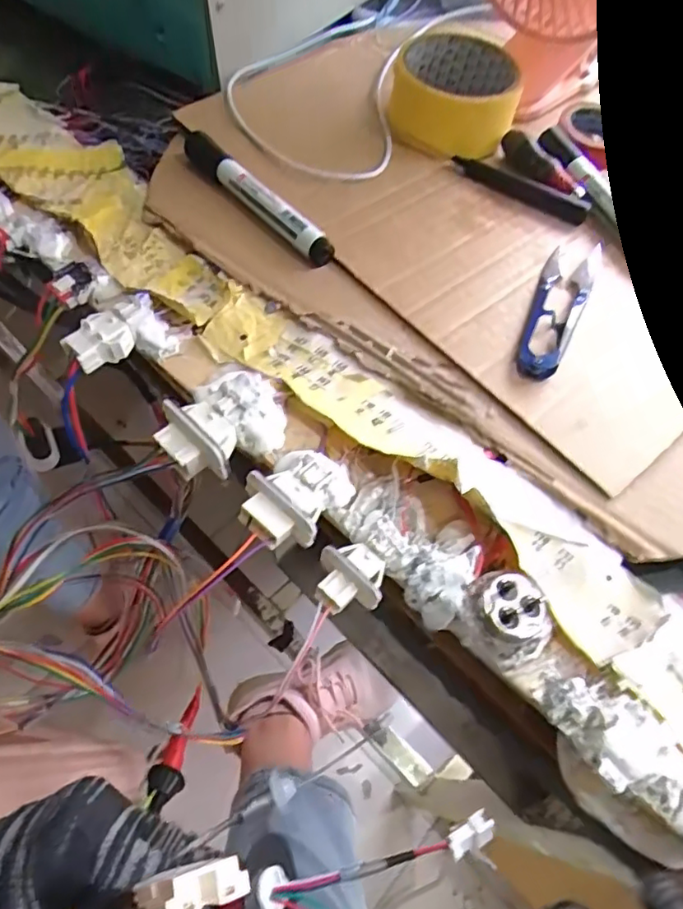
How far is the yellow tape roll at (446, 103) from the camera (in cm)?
40.8
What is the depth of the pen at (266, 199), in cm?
35.4
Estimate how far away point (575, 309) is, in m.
0.326
